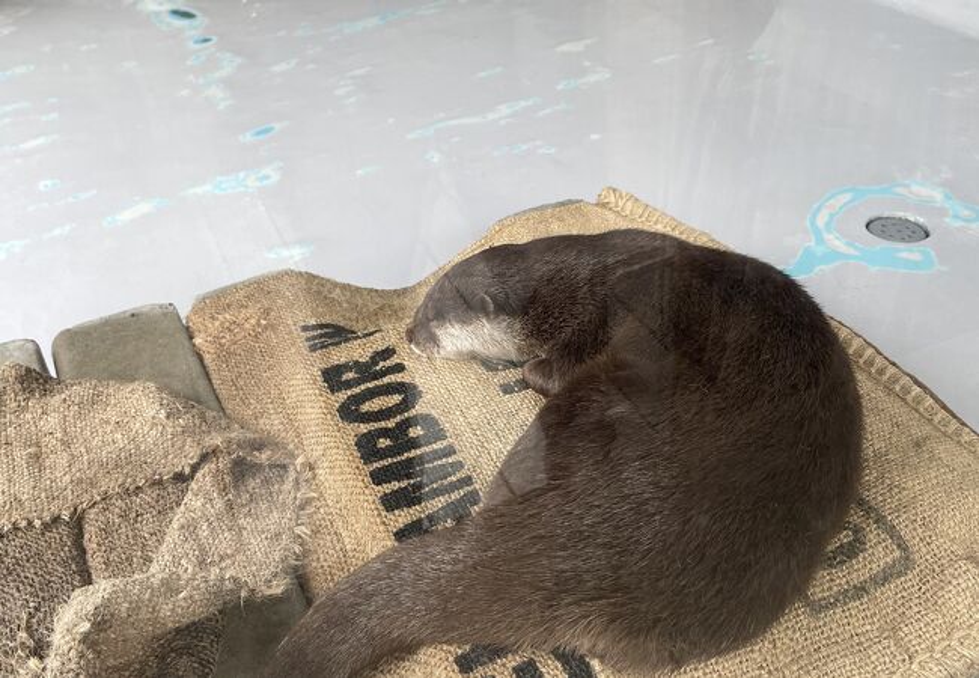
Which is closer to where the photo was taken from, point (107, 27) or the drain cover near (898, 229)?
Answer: That's the drain cover near (898, 229).
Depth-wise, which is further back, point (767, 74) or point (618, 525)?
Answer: Point (767, 74) is farther.
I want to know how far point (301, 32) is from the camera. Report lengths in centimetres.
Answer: Around 294 centimeters.
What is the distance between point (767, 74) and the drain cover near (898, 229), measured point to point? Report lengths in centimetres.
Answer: approx 61 centimeters
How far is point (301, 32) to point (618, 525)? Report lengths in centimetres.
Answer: I get 179 centimeters.
